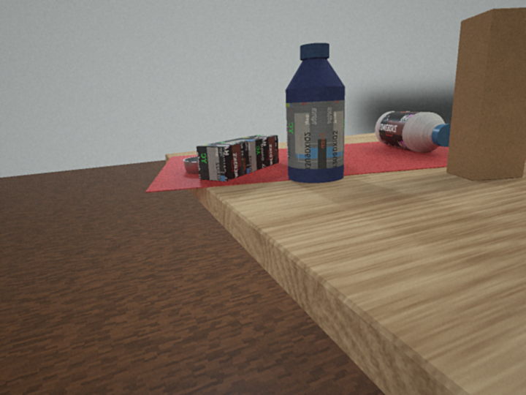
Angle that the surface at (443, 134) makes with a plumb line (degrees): 0
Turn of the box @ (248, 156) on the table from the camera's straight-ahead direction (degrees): 32
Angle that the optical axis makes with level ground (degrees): 15
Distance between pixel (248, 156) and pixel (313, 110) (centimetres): 11
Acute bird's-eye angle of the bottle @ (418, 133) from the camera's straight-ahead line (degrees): 6
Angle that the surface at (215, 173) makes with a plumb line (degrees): 0
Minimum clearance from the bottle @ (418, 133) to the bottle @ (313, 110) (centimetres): 16
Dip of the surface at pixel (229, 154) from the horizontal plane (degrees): 90
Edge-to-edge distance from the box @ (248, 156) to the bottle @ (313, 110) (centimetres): 5
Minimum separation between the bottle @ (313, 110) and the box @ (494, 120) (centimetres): 11
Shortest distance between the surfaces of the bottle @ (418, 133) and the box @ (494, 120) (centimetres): 8
